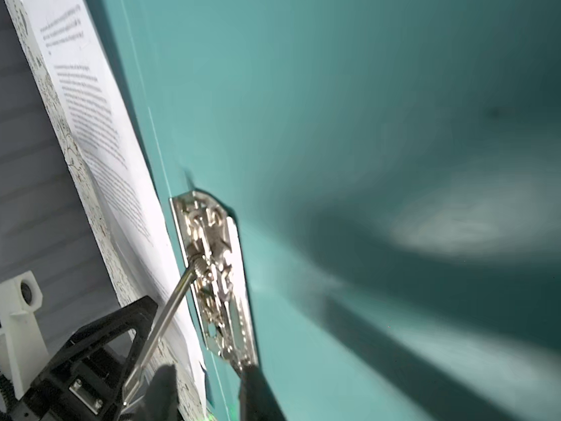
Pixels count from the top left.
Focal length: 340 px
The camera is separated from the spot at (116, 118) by 173 mm.
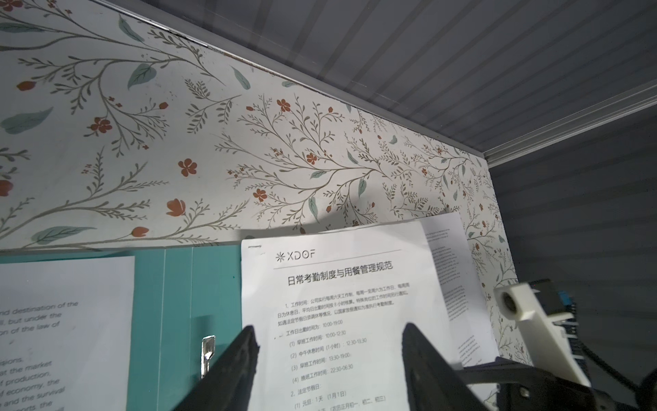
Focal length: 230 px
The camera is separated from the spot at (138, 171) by 206 mm.
